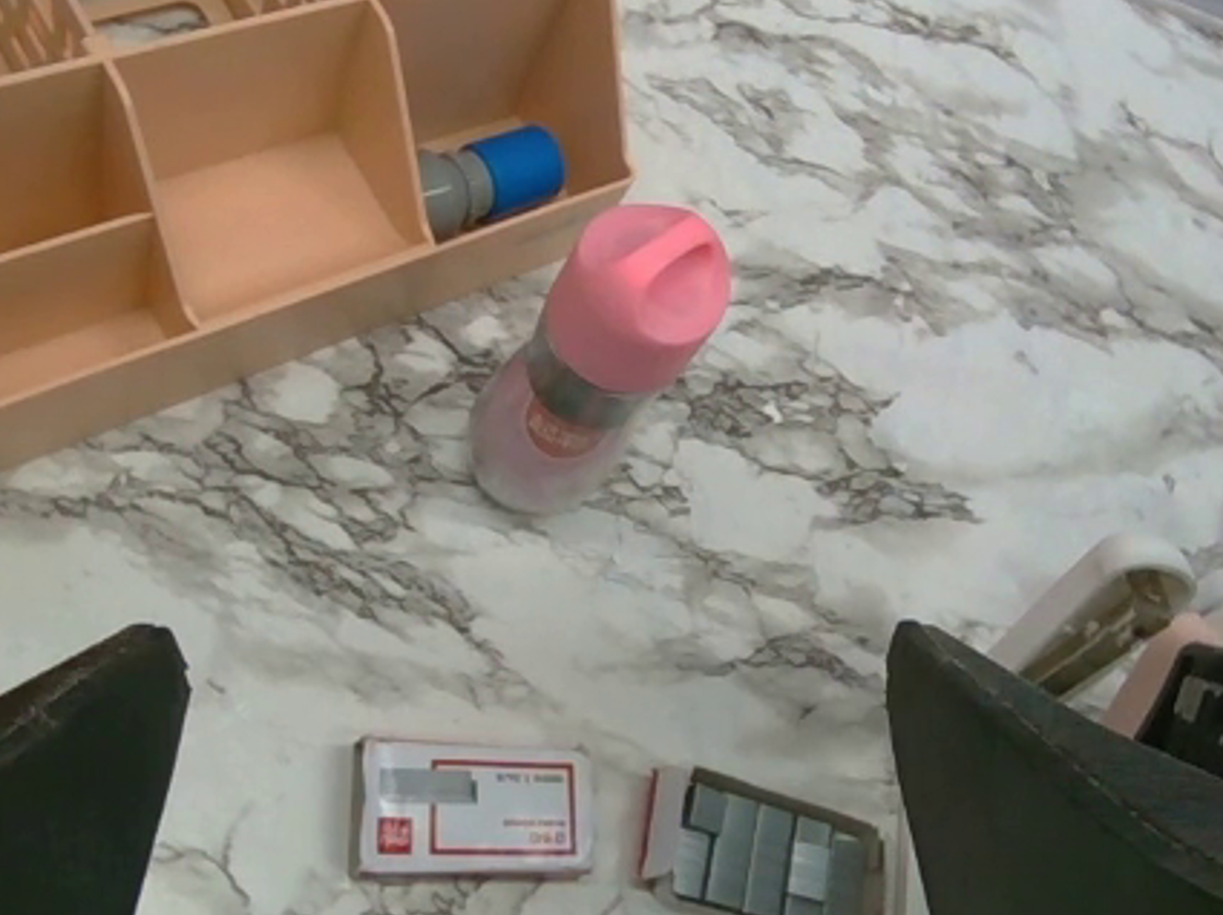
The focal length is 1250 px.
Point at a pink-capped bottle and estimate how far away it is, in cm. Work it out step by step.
Position in the image: (646, 283)
Opposite edges: (542, 323), (654, 394)
Span in the image = sqrt((654 - 542)^2 + (394 - 323)^2) = 133 px
True span: about 3.5 cm
Distance from the camera = focal length * true span / span in the image = 1250 * 3.5 / 133 = 32.9 cm
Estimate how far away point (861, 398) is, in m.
0.48
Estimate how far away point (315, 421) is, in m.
0.40
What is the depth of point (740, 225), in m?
0.50
